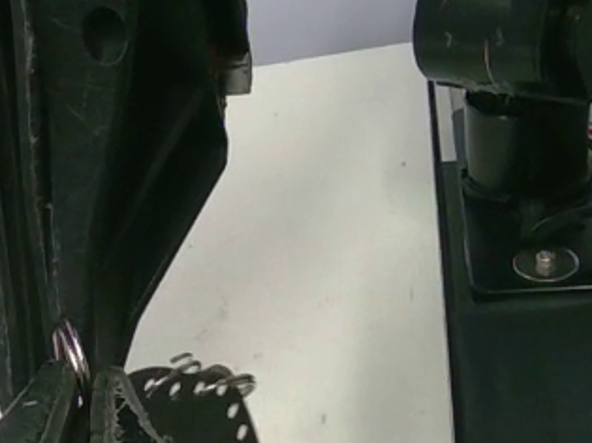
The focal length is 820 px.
<question>Distance from camera to the spot at (x=542, y=419): does it exceed 58 cm? (yes/no)</question>
<answer>no</answer>
<question>The spot at (x=523, y=417) is less than 20 cm from camera, true? (yes/no)</question>
<answer>no</answer>
<question>The spot at (x=523, y=417) and the spot at (x=474, y=276): distance?</question>
<answer>9.2 cm</answer>
<question>Who's closer to the camera, the spot at (x=474, y=276) or the spot at (x=265, y=29)?</question>
<answer>the spot at (x=474, y=276)</answer>
<question>What is the depth value of the spot at (x=418, y=254)?</question>
<answer>48.4 cm</answer>
<question>Range to the spot at (x=213, y=25)?</question>
<answer>17.6 cm</answer>
<question>Estimate, in the real 3D scene, the distance from the spot at (x=418, y=254) to the spot at (x=213, y=25).</question>
<answer>32.4 cm</answer>
